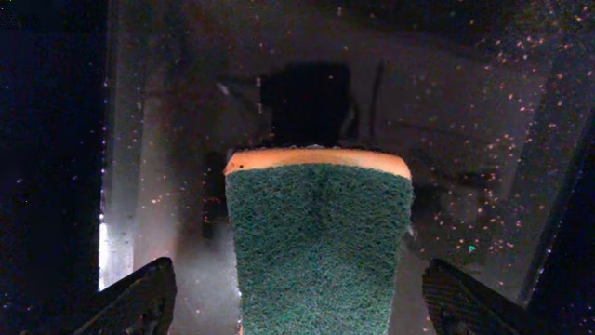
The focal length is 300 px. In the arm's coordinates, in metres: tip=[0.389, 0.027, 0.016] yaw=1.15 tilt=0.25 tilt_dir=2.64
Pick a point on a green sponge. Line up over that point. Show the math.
Green sponge: pixel (321, 234)
Spot straight below the gripper: (296, 275)
Offset right in the image ≈ 0.007 m
Offset up in the image ≈ 0.016 m
Image right, in the arm's axes = (cos(yaw), sin(yaw)) = (cos(1.15), sin(1.15)) = (0.408, 0.913)
Image up, in the arm's axes = (-sin(yaw), cos(yaw)) = (-0.913, 0.408)
Move = offset right × image right + offset up × image up = 0.007 × (0.408, 0.913) + 0.016 × (-0.913, 0.408) = (-0.012, 0.013) m
Target = tip + move = (0.389, 0.027) + (-0.012, 0.013) = (0.377, 0.040) m
Distance to move = √((-0.012)² + 0.013²) = 0.018 m
Already lined up (within 0.02 m)? 0.018 < 0.02, so yes
